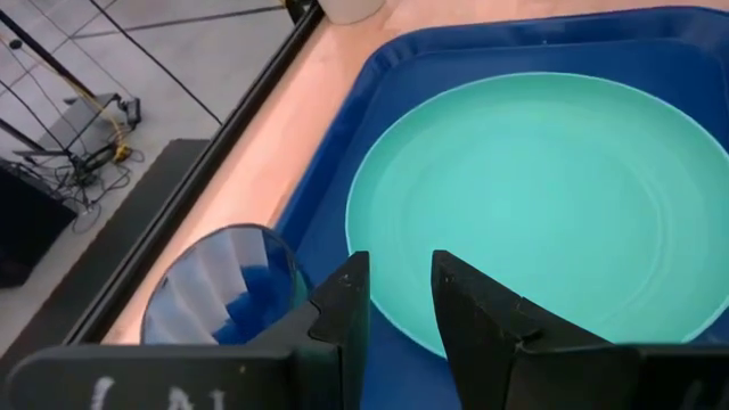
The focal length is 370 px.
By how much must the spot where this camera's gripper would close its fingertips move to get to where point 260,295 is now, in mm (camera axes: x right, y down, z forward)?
(-80, 38, 131)

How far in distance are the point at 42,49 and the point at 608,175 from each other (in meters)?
3.174

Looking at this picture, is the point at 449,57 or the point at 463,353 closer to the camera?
the point at 463,353

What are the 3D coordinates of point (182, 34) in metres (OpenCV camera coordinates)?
(-1.573, -1.486, 3.119)

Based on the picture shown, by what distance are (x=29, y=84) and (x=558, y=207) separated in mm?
3726

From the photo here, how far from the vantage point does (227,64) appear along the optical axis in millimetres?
2549

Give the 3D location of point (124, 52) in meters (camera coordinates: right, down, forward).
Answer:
(-2.202, -1.416, 3.314)

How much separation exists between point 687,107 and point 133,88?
3363 millimetres

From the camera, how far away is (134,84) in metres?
2.850

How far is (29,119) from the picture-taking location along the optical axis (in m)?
2.526

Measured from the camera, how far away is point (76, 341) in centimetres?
33.3

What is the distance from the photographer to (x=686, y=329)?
0.633 feet

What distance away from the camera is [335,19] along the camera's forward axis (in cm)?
55.0

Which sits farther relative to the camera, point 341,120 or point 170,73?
point 170,73

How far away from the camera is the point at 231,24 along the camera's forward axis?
9.622 ft

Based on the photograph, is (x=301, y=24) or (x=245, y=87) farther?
(x=245, y=87)

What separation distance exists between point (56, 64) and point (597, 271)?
3228 millimetres

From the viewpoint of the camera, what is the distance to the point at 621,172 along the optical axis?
0.883 ft

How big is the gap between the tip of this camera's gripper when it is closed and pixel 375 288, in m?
0.166

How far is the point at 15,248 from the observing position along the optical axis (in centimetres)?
185.6

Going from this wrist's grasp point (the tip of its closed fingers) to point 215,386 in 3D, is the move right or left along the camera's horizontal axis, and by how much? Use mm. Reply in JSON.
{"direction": "left", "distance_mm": 25}

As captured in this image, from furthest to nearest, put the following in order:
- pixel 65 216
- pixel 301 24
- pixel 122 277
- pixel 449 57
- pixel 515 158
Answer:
pixel 65 216 → pixel 301 24 → pixel 449 57 → pixel 122 277 → pixel 515 158

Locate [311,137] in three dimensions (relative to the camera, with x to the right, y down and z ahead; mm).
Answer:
(-63, -81, 420)

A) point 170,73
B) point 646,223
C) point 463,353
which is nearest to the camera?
point 463,353

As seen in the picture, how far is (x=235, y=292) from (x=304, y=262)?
0.092 meters

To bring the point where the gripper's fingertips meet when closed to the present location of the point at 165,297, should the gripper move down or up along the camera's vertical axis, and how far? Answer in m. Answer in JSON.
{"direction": "down", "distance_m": 0.031}

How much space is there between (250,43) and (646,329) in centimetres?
289.8
